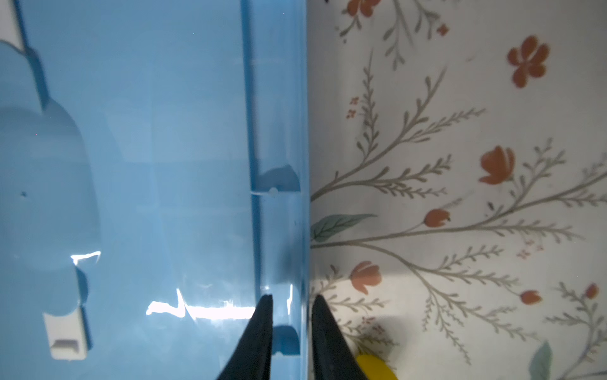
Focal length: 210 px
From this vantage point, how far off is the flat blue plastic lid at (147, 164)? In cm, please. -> 9.3 cm
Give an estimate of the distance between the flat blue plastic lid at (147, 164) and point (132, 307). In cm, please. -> 6.9 cm
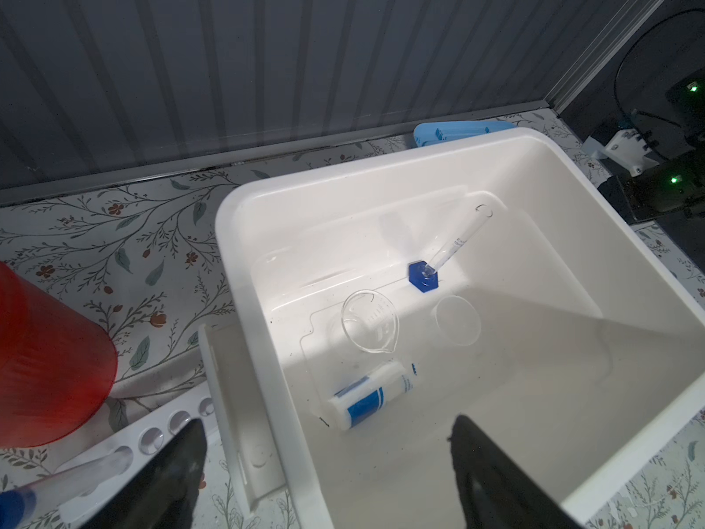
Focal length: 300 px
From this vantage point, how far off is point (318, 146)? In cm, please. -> 47.2 cm
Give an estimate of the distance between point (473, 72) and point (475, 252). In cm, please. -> 35.3 cm
